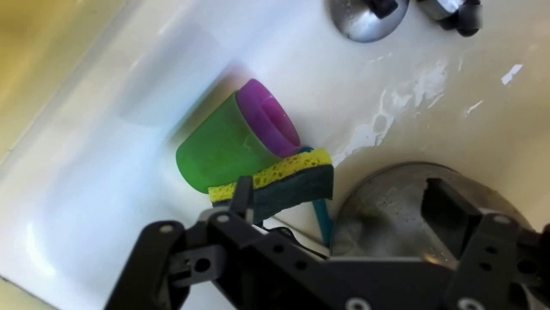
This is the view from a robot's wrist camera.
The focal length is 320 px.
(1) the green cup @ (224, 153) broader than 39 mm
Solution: yes
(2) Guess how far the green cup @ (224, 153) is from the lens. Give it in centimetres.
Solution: It's about 26.8 cm away.
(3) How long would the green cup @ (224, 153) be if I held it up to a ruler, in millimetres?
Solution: 111 mm.
